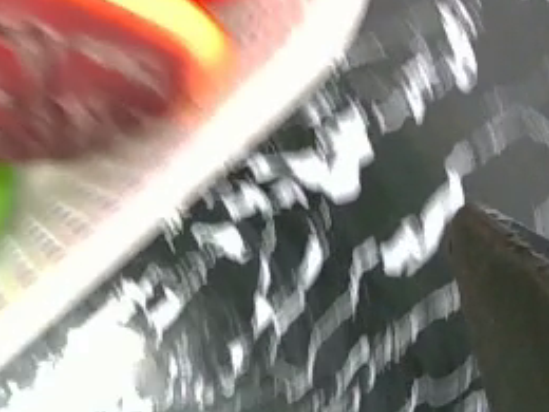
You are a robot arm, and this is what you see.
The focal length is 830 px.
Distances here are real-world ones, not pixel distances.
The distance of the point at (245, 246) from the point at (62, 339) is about 8.5 cm.
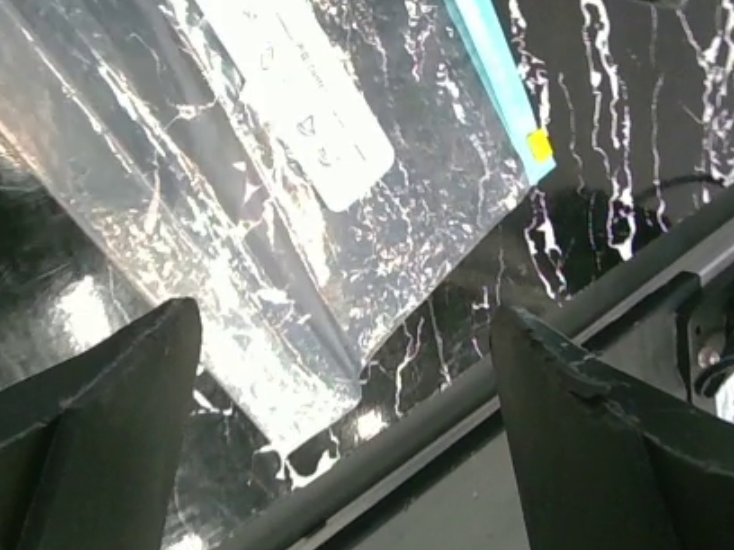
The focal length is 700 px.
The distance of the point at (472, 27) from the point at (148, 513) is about 23.0 cm.
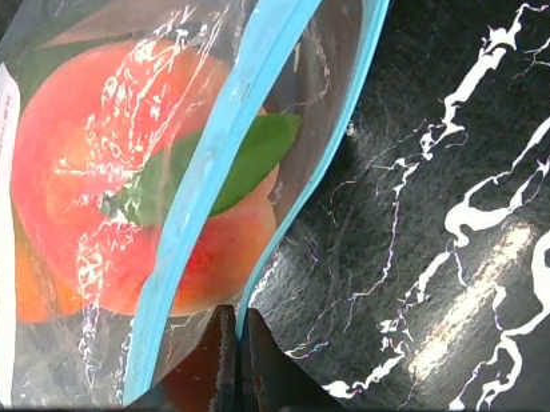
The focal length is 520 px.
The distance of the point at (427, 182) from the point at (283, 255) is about 6.9 cm.
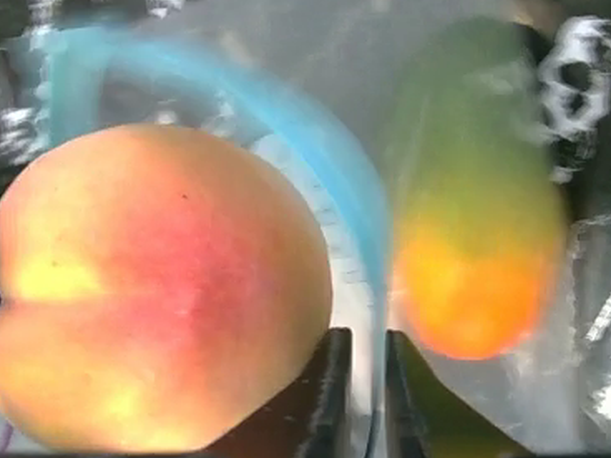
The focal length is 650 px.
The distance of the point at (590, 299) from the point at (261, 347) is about 18.0 cm.
